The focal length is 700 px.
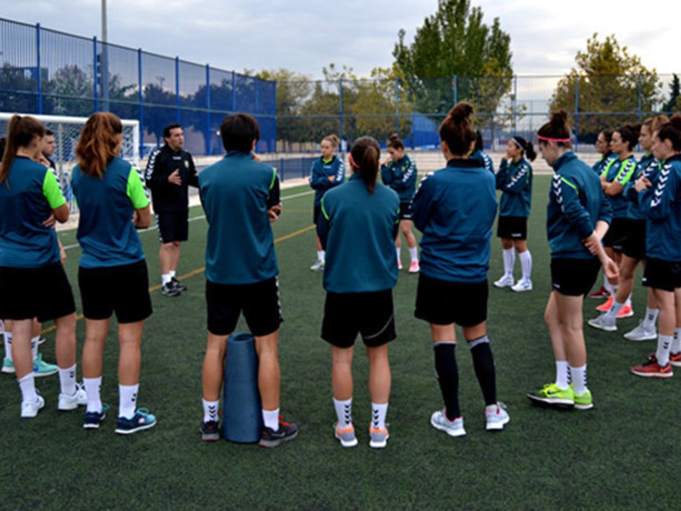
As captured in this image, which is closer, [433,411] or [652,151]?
[433,411]

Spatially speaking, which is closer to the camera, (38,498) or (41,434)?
(38,498)

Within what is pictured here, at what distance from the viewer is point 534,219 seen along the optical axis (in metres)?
16.6

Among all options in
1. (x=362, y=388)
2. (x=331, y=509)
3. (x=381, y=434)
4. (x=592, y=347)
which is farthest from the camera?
(x=592, y=347)

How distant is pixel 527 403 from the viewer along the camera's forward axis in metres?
4.93

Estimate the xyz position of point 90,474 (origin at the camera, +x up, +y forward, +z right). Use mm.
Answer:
(-1208, 3893, -1385)

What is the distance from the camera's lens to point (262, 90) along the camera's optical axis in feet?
114

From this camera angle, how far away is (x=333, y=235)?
3969mm

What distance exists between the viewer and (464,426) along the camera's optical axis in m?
4.53

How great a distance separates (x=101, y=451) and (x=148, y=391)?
1.04 metres

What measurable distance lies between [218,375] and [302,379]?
1331 millimetres

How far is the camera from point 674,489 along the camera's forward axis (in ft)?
12.0

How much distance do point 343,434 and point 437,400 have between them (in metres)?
1.03

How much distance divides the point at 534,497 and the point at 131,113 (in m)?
22.1

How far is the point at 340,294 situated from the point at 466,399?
158 centimetres

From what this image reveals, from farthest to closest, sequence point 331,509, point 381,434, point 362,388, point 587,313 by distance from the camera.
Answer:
1. point 587,313
2. point 362,388
3. point 381,434
4. point 331,509

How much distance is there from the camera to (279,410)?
4689 millimetres

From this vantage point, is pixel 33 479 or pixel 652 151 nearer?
pixel 33 479

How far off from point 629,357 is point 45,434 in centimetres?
461

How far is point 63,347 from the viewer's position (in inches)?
182

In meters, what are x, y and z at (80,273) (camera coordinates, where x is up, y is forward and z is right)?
(-0.12, 4.44, -1.64)

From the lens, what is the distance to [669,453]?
4.09 metres

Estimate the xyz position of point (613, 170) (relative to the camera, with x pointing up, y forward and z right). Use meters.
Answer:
(0.85, 6.96, 2.72)
